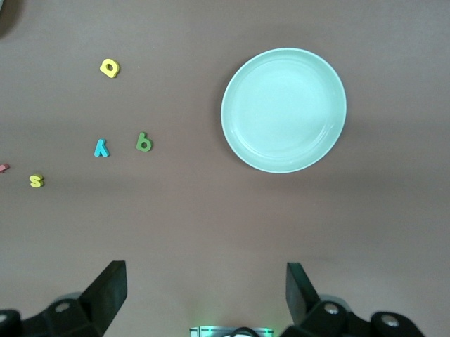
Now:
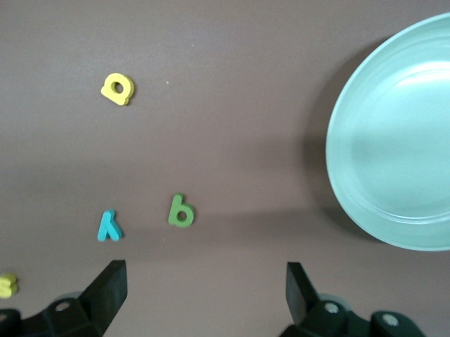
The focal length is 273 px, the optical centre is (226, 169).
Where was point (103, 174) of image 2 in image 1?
[99, 117]
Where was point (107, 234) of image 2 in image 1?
[100, 153]
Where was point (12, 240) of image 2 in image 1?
[41, 153]
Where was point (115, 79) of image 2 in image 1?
[108, 62]
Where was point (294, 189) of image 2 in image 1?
[208, 134]
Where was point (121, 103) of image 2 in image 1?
[111, 76]
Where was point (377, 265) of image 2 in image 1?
[254, 181]
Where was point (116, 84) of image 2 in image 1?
[108, 65]
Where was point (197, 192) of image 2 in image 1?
[154, 132]
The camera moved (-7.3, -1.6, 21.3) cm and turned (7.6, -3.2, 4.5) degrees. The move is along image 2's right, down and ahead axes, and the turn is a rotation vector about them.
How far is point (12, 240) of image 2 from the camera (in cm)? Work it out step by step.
Same point in image 1: (41, 153)
Lens distortion: small
Corrected for the turn = (41, 153) rotated by (-7.6, 3.2, -4.5) degrees = (62, 203)
Shift in x = 62 - 12 = 50 px
Pixels from centre = 62 - 226 = -164 px
Depth = (focal length × move right - pixels from centre × move ahead) / shift = (273 × (-7.3) - (-164) × 21.3) / 50 = (-1992.9 - (-3493.2)) / 50 = 1500.3 / 50 = 30.0 cm
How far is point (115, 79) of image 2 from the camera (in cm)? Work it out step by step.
Same point in image 1: (108, 62)
Lens distortion: small
Corrected for the turn = (108, 62) rotated by (-7.6, 3.2, -4.5) degrees = (124, 112)
Shift in y = 112 - 79 = 33 px
Pixels from centre = 112 - 169 = -57 px
Depth = (focal length × move down - pixels from centre × move ahead) / shift = (273 × (-1.6) - (-57) × 21.3) / 33 = (-436.8 - (-1214.1)) / 33 = 777.3 / 33 = 23.6 cm
